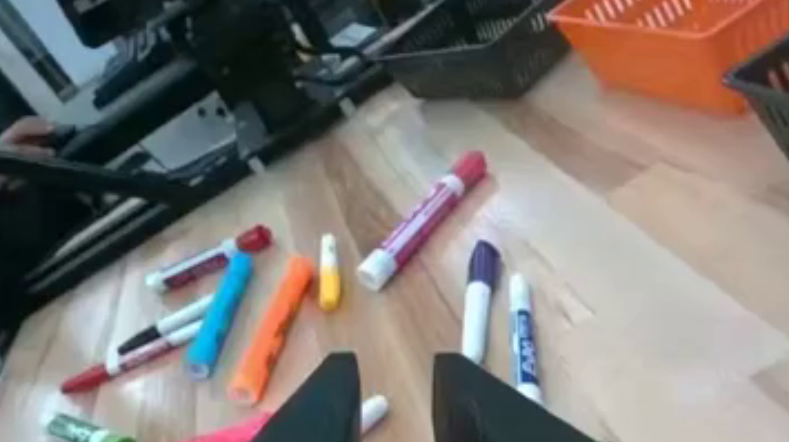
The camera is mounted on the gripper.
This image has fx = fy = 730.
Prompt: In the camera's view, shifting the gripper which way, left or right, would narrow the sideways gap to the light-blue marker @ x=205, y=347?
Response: Left.

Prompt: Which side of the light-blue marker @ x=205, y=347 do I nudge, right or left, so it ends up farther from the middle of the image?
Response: Right.

